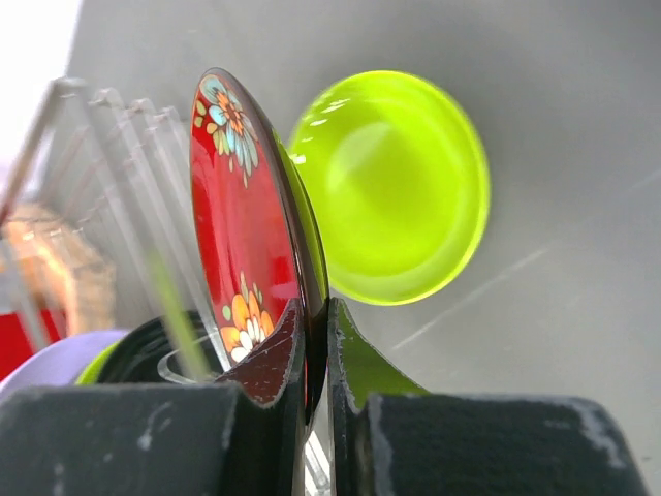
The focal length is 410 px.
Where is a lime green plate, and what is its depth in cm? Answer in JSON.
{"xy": [388, 157], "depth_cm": 26.7}
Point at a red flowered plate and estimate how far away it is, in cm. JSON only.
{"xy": [258, 235], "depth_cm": 17.5}
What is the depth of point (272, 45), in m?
0.315
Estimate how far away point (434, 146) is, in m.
0.244
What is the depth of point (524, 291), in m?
0.239
